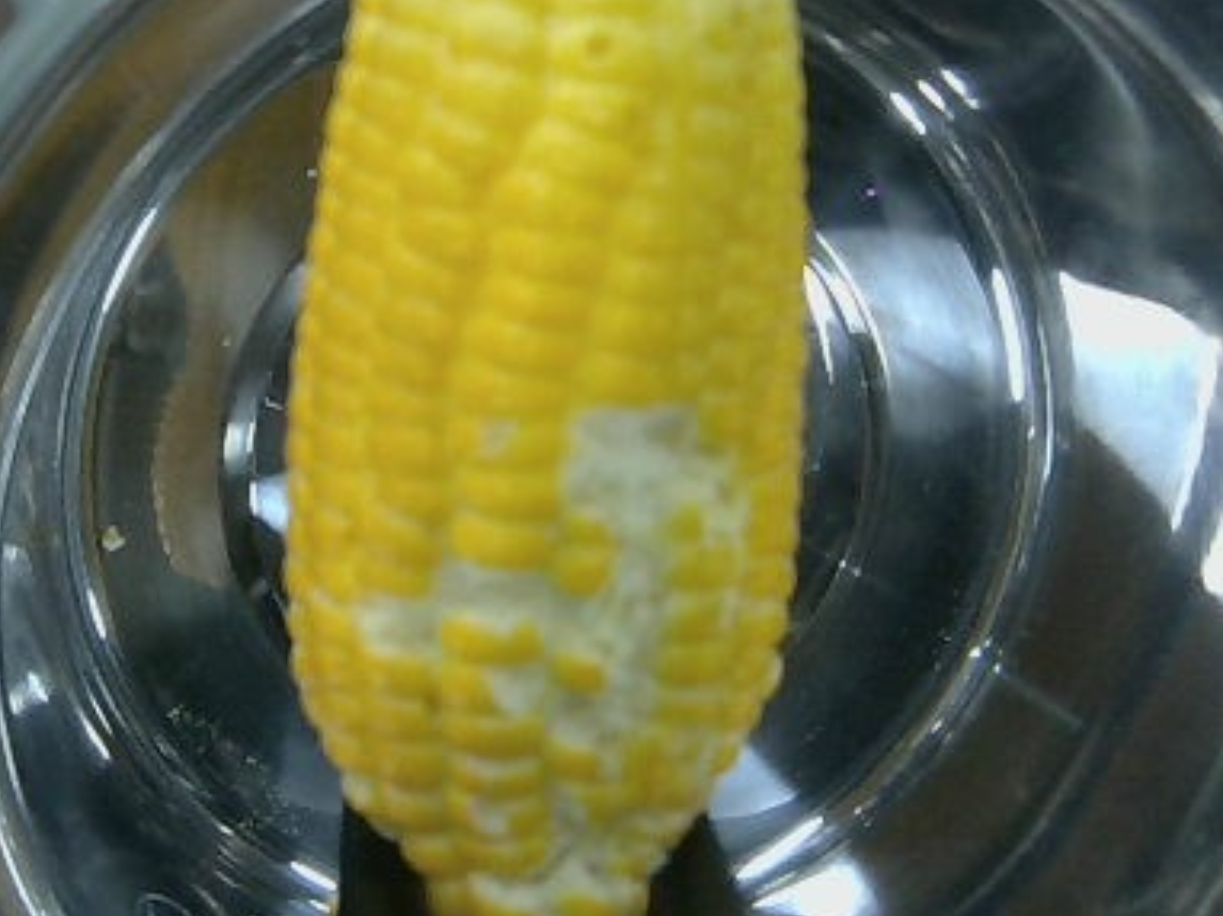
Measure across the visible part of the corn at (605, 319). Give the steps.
Actual size ≈ 4.6 cm
Opposite edges: (306, 310), (799, 326)
Size in the image = √((799 - 306)² + (326 - 310)²) = 493 px
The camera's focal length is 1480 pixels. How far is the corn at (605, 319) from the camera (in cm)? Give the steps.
Depth = focal length · actual size / size in the image = 1480 · 4.6 / 493 = 13.8 cm
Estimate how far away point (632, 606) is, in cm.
13.4
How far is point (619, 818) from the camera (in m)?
0.140
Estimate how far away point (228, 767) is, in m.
0.277
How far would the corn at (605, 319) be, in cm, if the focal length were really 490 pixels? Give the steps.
Depth = focal length · actual size / size in the image = 490 · 4.6 / 493 = 4.6 cm
